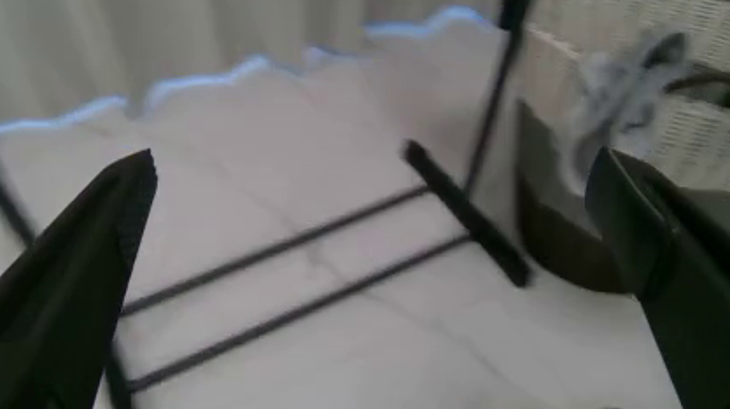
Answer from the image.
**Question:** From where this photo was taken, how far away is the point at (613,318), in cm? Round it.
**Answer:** 105cm

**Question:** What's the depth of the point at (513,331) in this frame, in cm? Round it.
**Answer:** 102cm

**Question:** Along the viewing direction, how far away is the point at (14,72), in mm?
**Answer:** 1165mm

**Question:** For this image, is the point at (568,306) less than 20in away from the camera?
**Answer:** no

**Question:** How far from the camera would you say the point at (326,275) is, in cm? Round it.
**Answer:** 107cm

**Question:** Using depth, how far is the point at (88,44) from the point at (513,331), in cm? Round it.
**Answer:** 105cm

